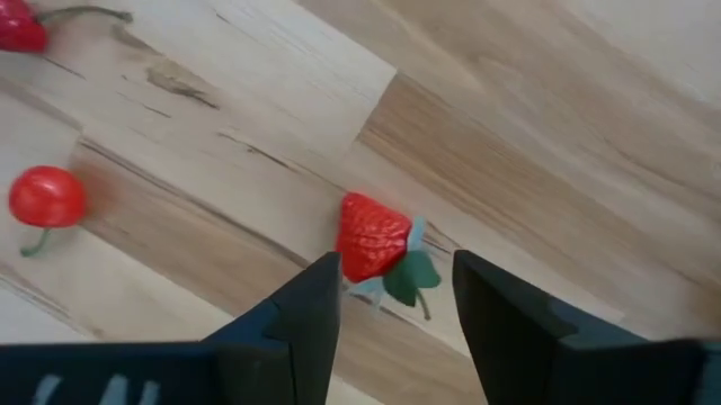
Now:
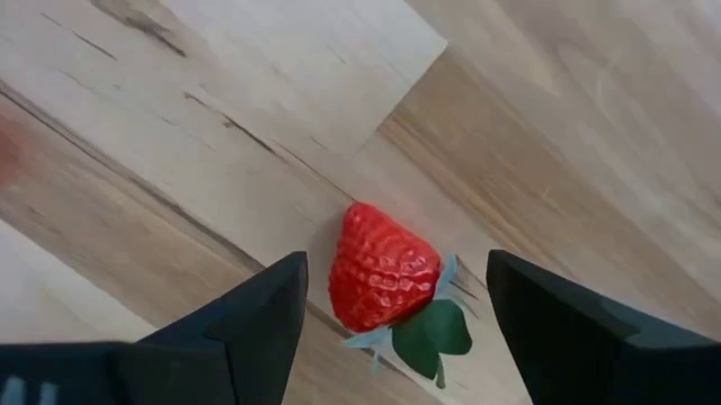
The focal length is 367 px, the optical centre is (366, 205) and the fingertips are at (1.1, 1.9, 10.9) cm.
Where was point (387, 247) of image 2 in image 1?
[371, 219]
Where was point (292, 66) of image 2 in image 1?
[290, 104]
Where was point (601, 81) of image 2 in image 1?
[515, 78]
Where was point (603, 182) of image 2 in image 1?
[532, 152]
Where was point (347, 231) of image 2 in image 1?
[344, 213]
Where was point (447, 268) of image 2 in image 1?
[417, 228]
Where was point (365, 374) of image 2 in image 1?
[372, 321]
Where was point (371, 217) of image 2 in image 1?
[359, 201]
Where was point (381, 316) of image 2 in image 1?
[371, 266]
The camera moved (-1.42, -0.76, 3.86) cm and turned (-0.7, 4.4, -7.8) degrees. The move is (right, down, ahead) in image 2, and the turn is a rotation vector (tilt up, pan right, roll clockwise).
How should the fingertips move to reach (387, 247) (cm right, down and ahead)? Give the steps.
Match in image 1: (371, 219)
Lens distortion: small
Corrected for the turn = (371, 219) rotated by (0.7, -4.4, 7.8) degrees = (341, 213)
Shift in x = 341 - 387 = -46 px
Pixels from centre = 341 - 366 = -25 px
Depth = (focal length * move right - pixels from centre * move ahead) / shift = (367 * (-1.42) - (-25) * 3.86) / (-46) = (-521.14 - (-96.5)) / (-46) = -424.64 / (-46) = 9.2 cm
Right of the camera = (x - centre x) * depth / focal length = (387 - 366) * 9.2 / 367 = 0.5 cm
Down from the camera = (y - centre y) * depth / focal length = (247 - 205) * 9.2 / 367 = 1.1 cm
From the fingertips = (right, down, depth) - fingertips = (0.5, 1.1, 9.2) - (1.1, 1.9, 10.9) = (-0.6, -0.8, -1.7) cm
Would the fingertips close on that exact spot? maybe
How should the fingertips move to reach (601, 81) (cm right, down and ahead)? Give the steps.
Match in image 1: (515, 78)
Lens distortion: small
Corrected for the turn = (515, 78) rotated by (0.7, -4.4, 7.8) degrees = (499, 96)
Shift in x = 499 - 601 = -102 px
Pixels from centre = 499 - 366 = 133 px
Depth = (focal length * move right - pixels from centre * move ahead) / shift = (367 * (-1.42) - 133 * 3.86) / (-102) = (-521.14 - 513.38) / (-102) = -1034.52 / (-102) = 10.1 cm
Right of the camera = (x - centre x) * depth / focal length = (601 - 366) * 10.1 / 367 = 6.5 cm
Down from the camera = (y - centre y) * depth / focal length = (81 - 205) * 10.1 / 367 = -3.4 cm
From the fingertips = (right, down, depth) - fingertips = (6.5, -3.4, 10.1) - (1.1, 1.9, 10.9) = (5.4, -5.3, -0.8) cm
Would the fingertips close on that exact spot? no
